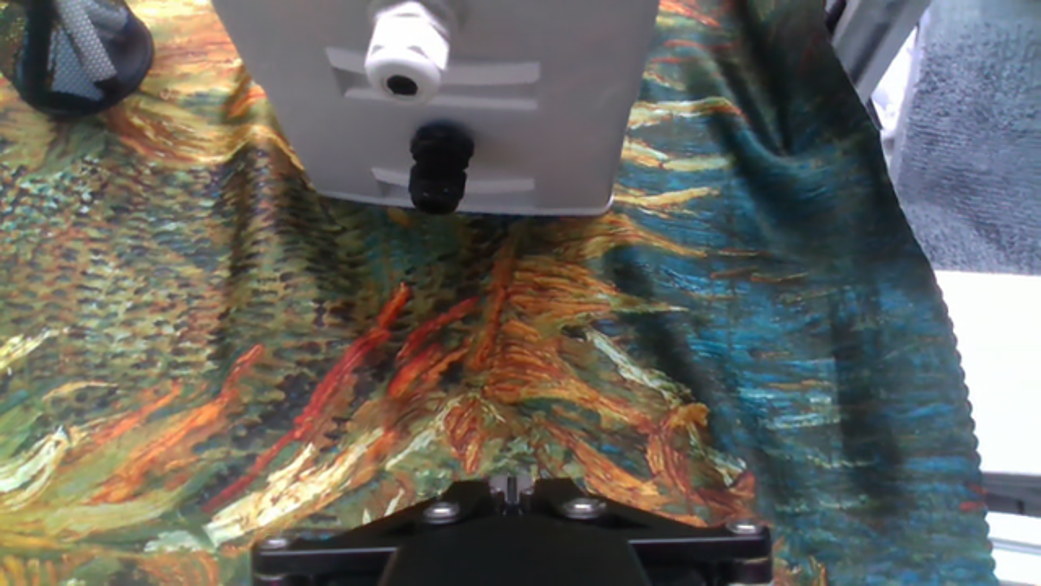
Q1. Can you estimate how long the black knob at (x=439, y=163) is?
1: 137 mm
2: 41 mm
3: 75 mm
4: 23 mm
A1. 2

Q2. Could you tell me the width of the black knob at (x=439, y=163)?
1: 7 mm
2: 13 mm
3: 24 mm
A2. 3

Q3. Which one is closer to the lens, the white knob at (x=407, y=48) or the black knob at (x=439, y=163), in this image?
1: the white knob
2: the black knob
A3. 1

